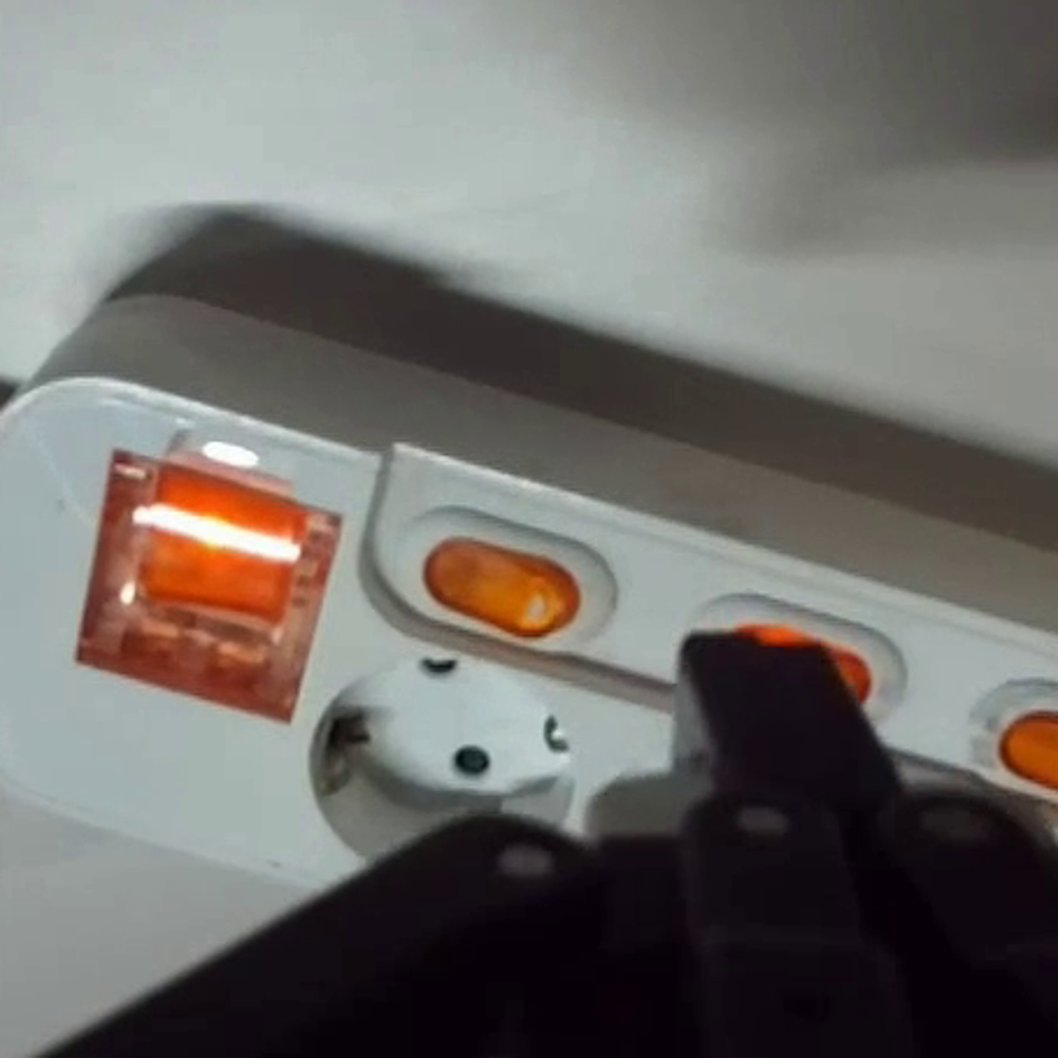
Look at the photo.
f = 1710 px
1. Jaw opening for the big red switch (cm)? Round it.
3 cm.
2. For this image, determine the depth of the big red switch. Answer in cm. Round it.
24 cm.
